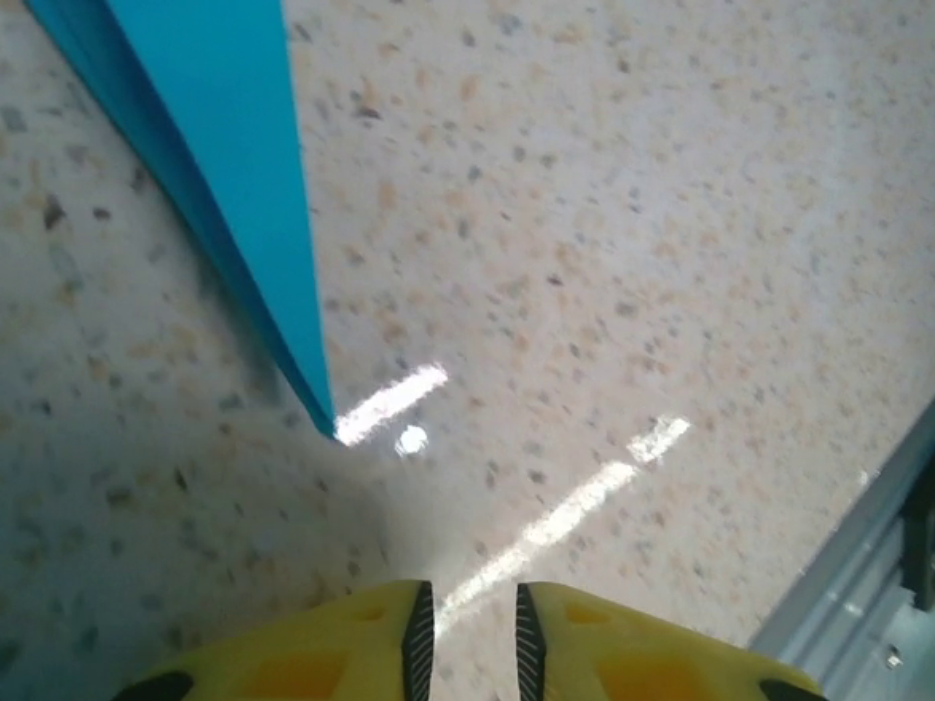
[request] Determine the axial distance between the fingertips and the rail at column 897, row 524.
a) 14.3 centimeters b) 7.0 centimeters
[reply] a
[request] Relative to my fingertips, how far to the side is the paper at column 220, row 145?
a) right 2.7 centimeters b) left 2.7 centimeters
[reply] b
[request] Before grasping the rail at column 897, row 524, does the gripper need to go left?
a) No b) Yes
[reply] a
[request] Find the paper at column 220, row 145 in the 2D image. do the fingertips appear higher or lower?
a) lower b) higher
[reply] a
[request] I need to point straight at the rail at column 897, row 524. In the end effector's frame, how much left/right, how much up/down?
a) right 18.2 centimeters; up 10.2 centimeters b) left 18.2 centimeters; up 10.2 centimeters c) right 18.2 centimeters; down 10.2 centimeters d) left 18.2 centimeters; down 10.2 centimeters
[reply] c
